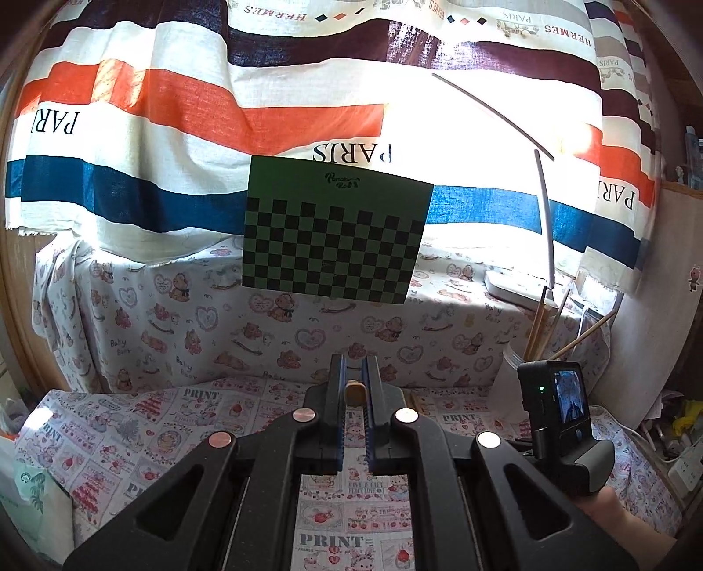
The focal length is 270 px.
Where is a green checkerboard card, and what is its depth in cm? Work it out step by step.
Position in the image: (334, 237)
Opposite edges: (244, 218), (420, 243)
Span in the image = sqrt((420 - 244)^2 + (243 - 218)^2) = 178 px
True span: about 17.3 cm
Depth = focal length * true span / span in the image = 270 * 17.3 / 178 = 26.2 cm
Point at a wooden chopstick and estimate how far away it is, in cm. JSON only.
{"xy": [355, 392], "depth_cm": 10.5}
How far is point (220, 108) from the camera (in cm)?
22.0
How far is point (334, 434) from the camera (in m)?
0.074
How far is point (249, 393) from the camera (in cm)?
30.9
